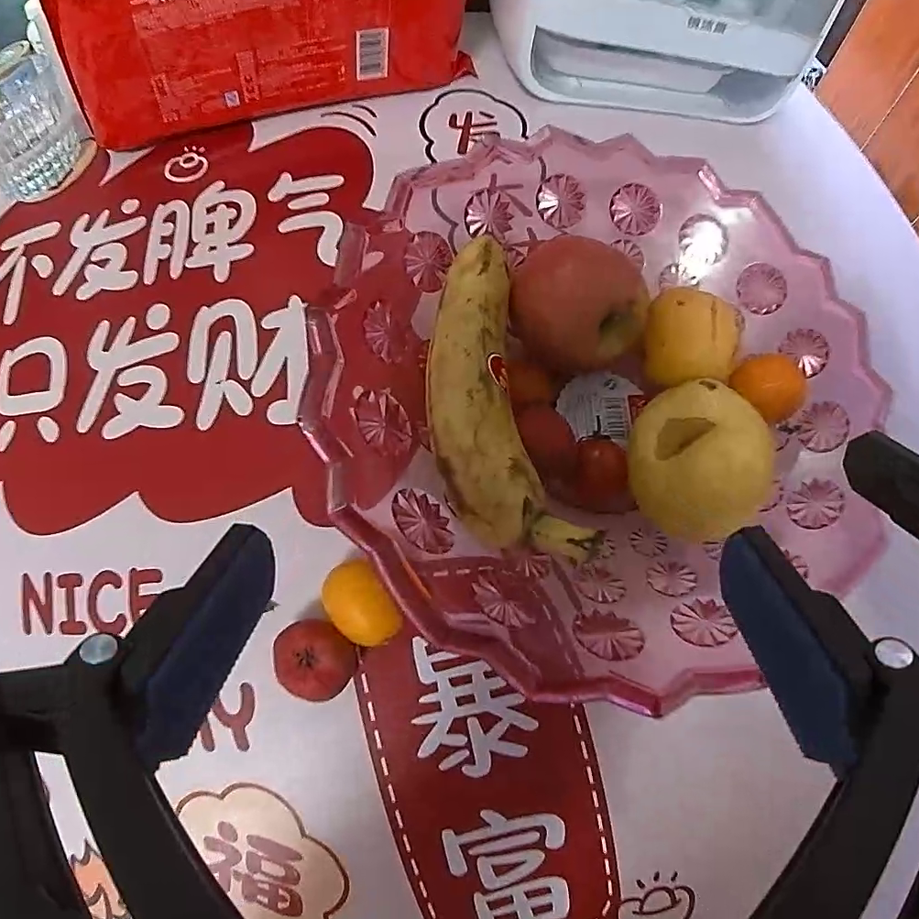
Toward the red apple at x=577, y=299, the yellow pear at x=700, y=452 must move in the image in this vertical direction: up.
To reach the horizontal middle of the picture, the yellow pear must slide left.
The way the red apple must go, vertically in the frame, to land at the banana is down.
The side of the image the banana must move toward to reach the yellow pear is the right.
